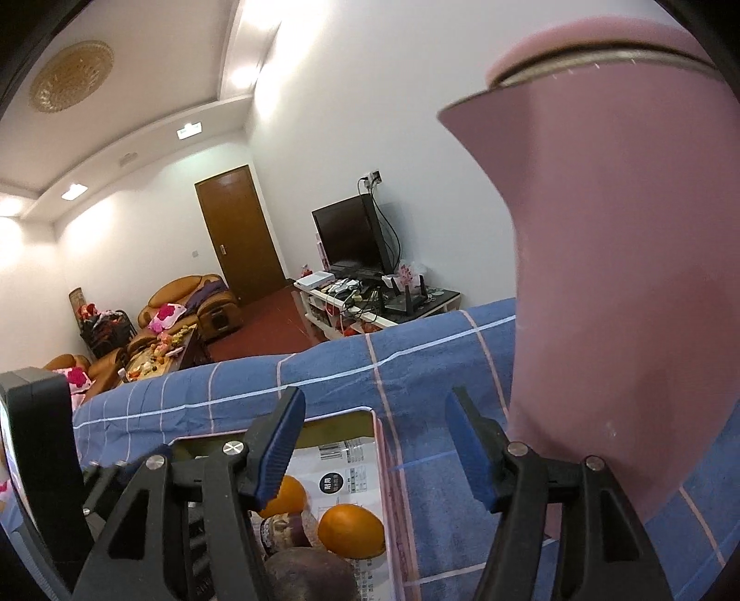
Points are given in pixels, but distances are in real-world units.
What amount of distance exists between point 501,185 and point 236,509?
0.117 meters

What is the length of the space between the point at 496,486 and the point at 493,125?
0.099 metres

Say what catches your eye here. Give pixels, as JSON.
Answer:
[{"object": "tall pink jug", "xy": [624, 277]}, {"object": "dark round fruit", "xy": [310, 573]}]

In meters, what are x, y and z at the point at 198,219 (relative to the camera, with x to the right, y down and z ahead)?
(-2.596, -1.466, 3.465)

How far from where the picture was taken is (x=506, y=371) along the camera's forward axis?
20.7cm

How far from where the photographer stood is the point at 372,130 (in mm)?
1276

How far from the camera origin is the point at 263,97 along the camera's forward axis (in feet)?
7.586

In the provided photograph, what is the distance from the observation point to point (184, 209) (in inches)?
130.54

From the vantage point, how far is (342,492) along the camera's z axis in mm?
179

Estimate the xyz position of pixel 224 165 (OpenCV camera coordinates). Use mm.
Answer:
(-2278, -2354, 3472)

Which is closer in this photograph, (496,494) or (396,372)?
(496,494)

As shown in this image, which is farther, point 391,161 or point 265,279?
point 265,279

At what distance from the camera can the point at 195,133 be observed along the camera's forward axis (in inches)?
111.69

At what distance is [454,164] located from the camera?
0.984 metres

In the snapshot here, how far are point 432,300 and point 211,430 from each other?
3.775ft

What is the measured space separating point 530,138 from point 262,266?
4.540 meters

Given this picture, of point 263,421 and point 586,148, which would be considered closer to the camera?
point 586,148

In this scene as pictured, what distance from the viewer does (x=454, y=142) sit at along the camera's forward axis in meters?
0.925
